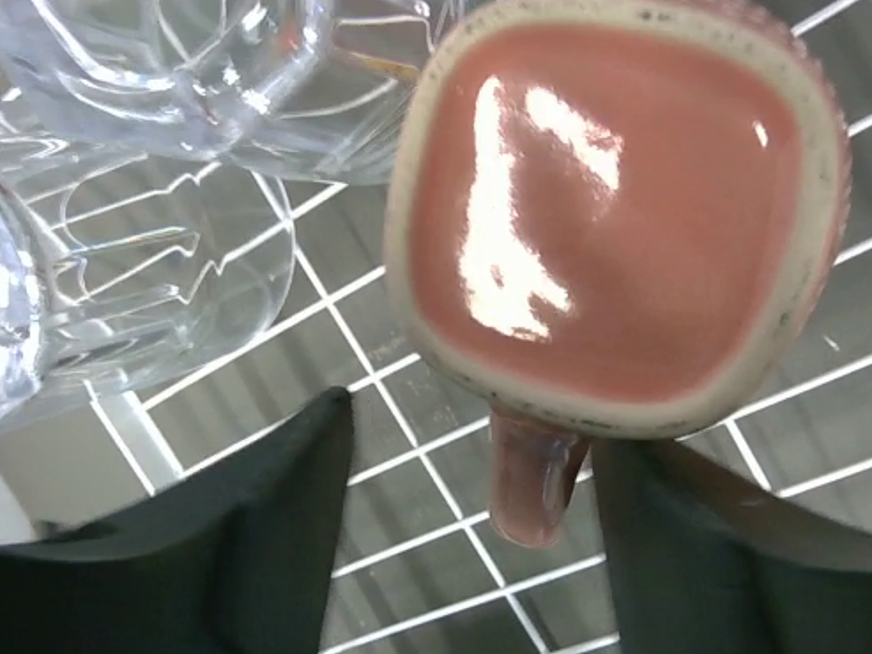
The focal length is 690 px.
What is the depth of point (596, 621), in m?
0.24
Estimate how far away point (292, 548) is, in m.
0.10
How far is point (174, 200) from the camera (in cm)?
15.9
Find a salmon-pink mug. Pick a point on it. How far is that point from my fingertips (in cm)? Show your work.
Where the fingertips would meet: pixel (468, 403), depth: about 14.9 cm
Salmon-pink mug: pixel (618, 198), depth: about 7.5 cm
Ahead = object depth - fingertip depth = 7.5 - 14.9 = -7.4 cm
Right of the fingertips: about 1.6 cm
Down from the fingertips: about -3.2 cm
Distance = sqrt(ahead^2 + right^2 + down^2) = sqrt((-7.4)^2 + 1.6^2 + (-3.2)^2) = 8.2 cm
